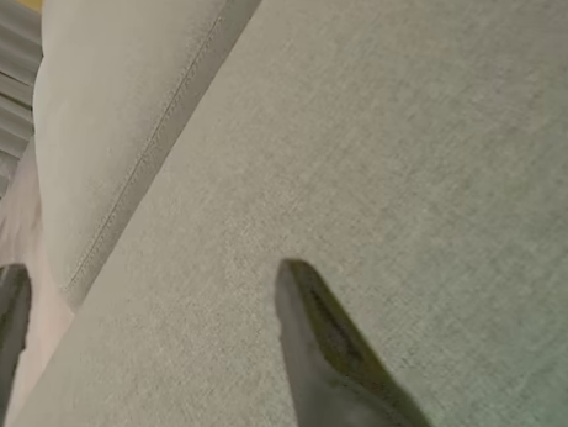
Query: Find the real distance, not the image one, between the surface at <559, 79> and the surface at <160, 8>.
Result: Best guess: 54.5 cm.
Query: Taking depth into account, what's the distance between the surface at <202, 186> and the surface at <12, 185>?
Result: Around 354.7 cm.
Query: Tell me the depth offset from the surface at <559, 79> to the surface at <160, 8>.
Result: The gap is 47.1 cm.
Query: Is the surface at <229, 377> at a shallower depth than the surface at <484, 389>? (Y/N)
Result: N
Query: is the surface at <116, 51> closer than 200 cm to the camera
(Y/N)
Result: Y
